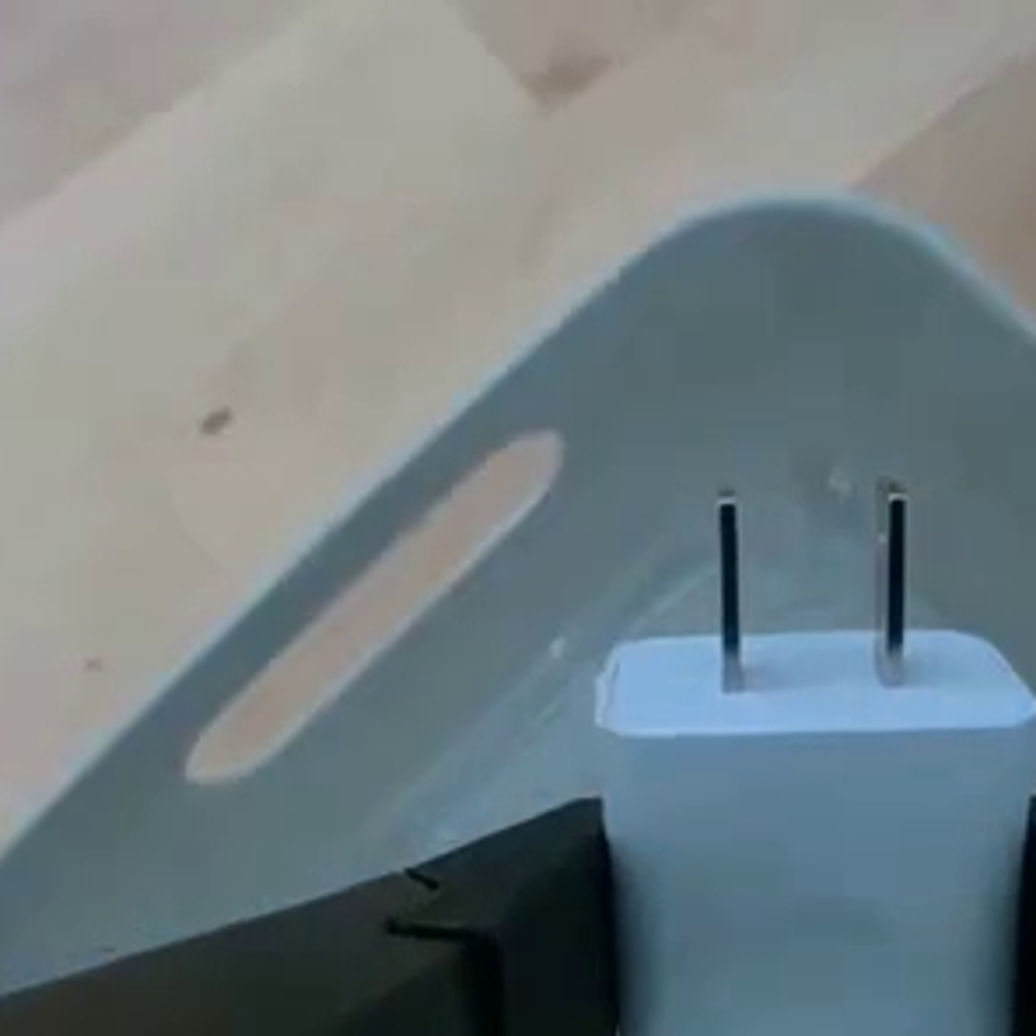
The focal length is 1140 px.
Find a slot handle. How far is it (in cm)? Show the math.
Location: (369, 603)
Edge pixels: (195, 781), (556, 435)
Size in the image = √((556 - 195)² + (781 - 435)²) = 500 px
Physical size ≈ 8.6 cm
Distance = focal length · physical size / size in the image = 1140 · 8.6 / 500 = 19.6 cm
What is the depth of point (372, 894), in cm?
7.2
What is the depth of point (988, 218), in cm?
20.9
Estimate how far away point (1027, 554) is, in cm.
19.9
